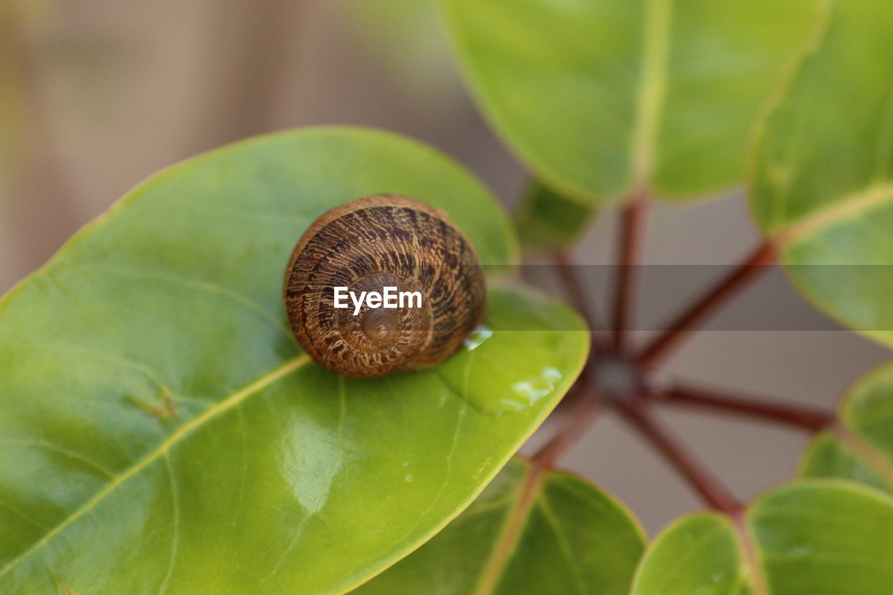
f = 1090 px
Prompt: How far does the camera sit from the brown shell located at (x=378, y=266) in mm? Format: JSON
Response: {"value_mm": 147}

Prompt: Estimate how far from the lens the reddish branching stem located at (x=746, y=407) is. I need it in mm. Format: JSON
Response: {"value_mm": 191}

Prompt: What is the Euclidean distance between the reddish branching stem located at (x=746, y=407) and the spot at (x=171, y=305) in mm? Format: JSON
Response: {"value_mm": 101}

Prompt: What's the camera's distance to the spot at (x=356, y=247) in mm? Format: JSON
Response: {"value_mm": 145}

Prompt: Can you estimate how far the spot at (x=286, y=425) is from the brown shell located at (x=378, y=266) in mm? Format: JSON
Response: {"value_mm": 25}

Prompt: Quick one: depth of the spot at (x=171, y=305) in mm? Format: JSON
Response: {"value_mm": 149}

